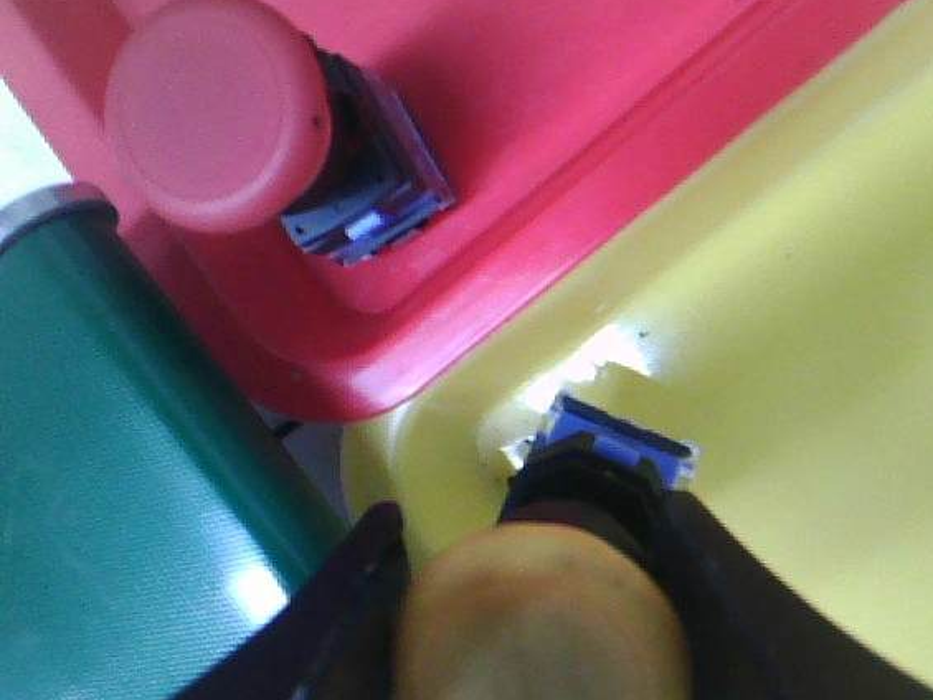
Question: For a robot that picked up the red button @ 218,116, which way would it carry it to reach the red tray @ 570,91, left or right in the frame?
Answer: Right

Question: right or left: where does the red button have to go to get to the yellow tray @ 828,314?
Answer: Right

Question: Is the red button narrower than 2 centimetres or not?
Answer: No

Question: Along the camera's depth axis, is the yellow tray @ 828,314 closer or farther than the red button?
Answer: Farther

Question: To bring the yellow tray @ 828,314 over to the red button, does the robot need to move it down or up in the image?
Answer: Up

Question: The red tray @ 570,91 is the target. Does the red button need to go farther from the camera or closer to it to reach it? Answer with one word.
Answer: Farther

